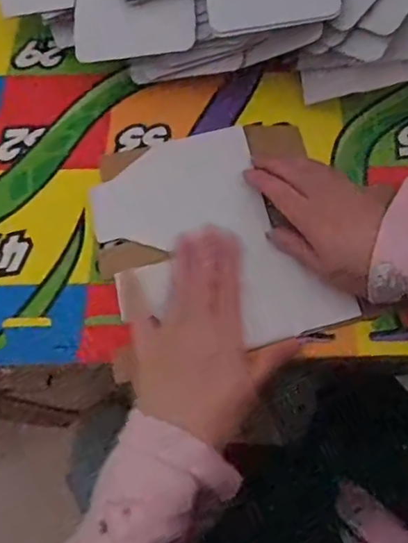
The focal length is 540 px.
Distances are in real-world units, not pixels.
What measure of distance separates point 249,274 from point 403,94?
221 mm

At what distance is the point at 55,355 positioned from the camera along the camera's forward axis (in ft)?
1.47

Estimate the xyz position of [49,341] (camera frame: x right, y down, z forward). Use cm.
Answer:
(-11.7, 5.0, 45.3)

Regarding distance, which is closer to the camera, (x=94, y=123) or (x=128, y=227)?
(x=128, y=227)

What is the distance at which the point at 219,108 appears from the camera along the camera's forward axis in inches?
19.31

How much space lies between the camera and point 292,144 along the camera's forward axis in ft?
1.56

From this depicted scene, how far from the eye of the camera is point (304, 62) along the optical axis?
462 millimetres

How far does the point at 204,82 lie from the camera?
0.50 metres

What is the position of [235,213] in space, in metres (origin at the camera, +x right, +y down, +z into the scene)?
(0.027, -0.050, 0.451)

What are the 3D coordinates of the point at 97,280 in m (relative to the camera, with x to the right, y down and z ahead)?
(-0.084, 0.004, 0.461)

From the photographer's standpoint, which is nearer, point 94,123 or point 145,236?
point 145,236

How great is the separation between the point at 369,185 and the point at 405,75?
0.10 meters

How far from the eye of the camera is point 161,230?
18.30 inches

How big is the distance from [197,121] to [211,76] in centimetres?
4.7

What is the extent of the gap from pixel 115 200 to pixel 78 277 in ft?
0.23

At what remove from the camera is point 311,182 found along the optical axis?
17.51 inches

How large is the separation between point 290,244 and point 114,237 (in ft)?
0.49

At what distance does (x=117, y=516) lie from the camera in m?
0.36

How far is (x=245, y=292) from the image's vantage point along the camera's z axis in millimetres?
432

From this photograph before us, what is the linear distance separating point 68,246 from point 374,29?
0.31 metres
